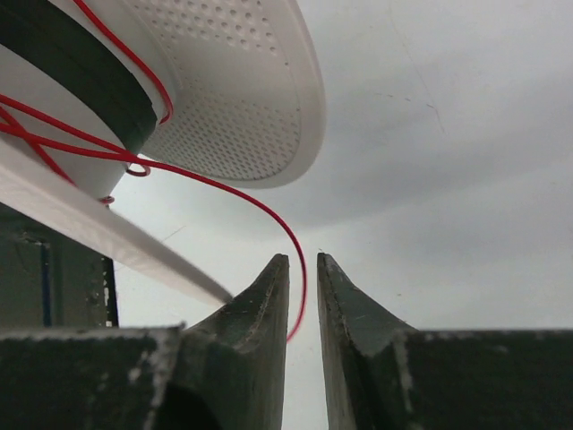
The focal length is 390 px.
**Question:** In this picture, how far from the camera is the spot at column 512, row 290? No need to be exact.
**Answer:** 11 in

**Question:** How far do you reckon the spot at column 363, row 334 is from the spot at column 512, row 290? No need to be exact.
**Answer:** 10 in

**Question:** is the spot at column 397, row 67 further away than 7.2 in from cam
**Answer:** yes

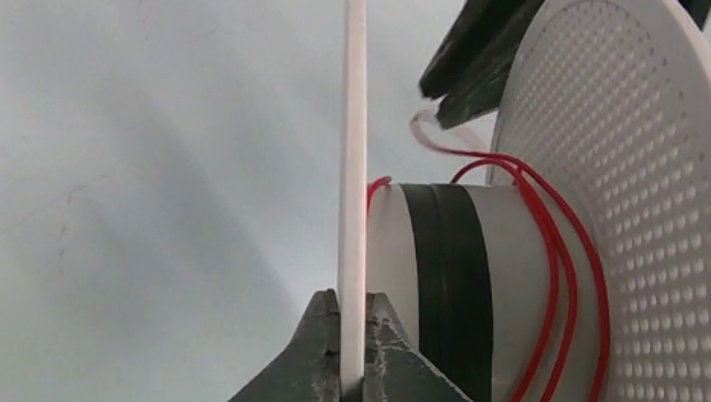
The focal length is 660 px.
**Question:** In this picture, how far from the camera is the spot at column 559, row 252? No need to be exact.
**Answer:** 6 in

**Question:** How far do you reckon the spot at column 542, row 19 is from the spot at column 99, row 9? No need to be exact.
**Answer:** 14 in

**Question:** is the spot at column 46, row 87 further away than 30 in from cam
**Answer:** no

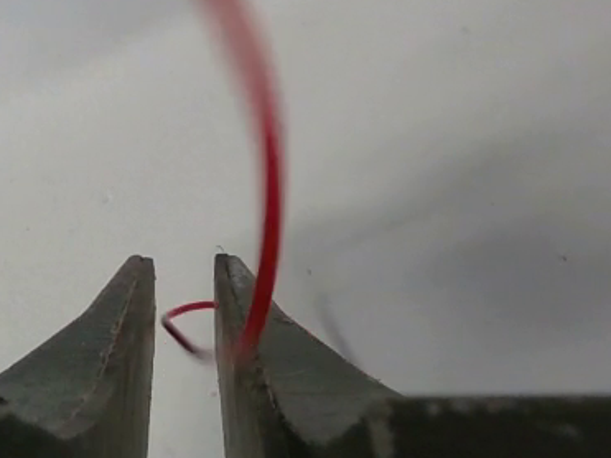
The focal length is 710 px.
**Question:** In this picture, how far from the camera is the spot at column 177, row 40? No need to be exact.
**Answer:** 10 in

**Question:** How far do you reckon the spot at column 302, row 126 is from the spot at column 177, row 40? No need to be exact.
**Answer:** 2 in

**Question:** is the spot at column 293, row 109 further away than 20 in from cam
**Answer:** no

